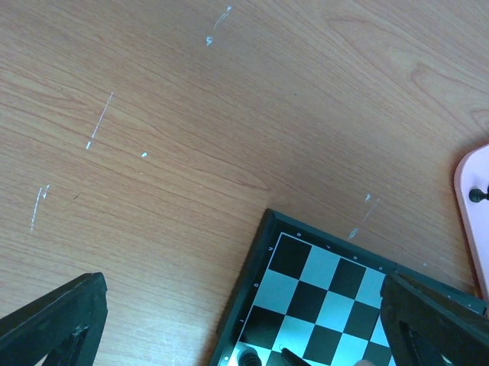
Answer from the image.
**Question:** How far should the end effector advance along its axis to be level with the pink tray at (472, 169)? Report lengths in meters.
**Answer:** Still 0.236m.

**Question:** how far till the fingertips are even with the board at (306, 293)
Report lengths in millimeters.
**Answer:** It's 124mm.

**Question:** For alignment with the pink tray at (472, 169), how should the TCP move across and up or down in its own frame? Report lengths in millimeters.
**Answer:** Move 255mm to the right and 52mm down.

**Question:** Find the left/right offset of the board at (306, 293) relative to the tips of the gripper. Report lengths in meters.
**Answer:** From here, 0.055m to the right.

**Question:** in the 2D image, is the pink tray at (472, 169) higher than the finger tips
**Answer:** Yes.

